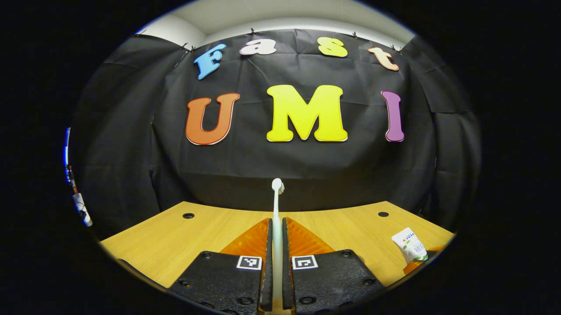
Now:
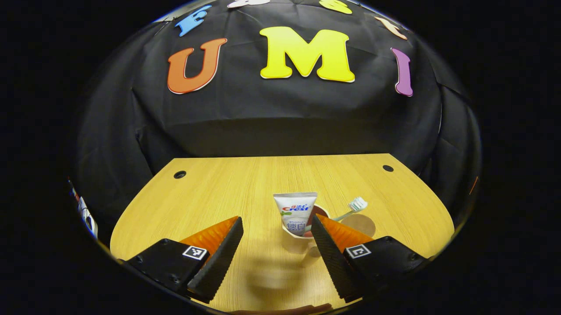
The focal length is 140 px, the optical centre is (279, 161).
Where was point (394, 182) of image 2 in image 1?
[388, 224]
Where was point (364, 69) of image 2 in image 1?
[356, 124]
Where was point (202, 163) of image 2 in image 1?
[210, 210]
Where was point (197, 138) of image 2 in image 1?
[207, 188]
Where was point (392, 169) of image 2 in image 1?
[387, 214]
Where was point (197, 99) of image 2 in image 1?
[211, 152]
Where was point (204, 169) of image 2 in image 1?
[212, 215]
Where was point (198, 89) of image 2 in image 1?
[213, 144]
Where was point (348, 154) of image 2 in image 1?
[345, 207]
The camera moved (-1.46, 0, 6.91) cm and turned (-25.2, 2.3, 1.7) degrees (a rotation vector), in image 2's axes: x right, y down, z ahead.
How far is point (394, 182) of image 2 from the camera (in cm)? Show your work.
Match in image 1: (388, 224)
Lens distortion: too large to triangulate
Depth ≈ 35.4 cm
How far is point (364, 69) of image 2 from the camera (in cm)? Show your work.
Match in image 1: (356, 124)
Lens distortion: too large to triangulate
Depth ≈ 34.4 cm
